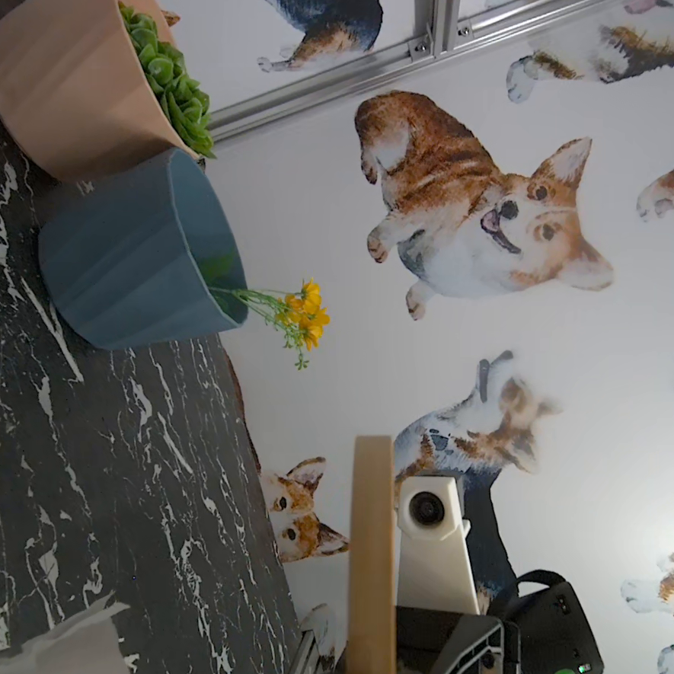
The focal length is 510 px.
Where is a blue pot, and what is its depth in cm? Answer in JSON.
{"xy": [127, 245], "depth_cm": 36.1}
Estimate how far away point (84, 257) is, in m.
0.371
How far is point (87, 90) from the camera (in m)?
0.366
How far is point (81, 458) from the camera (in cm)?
37.6
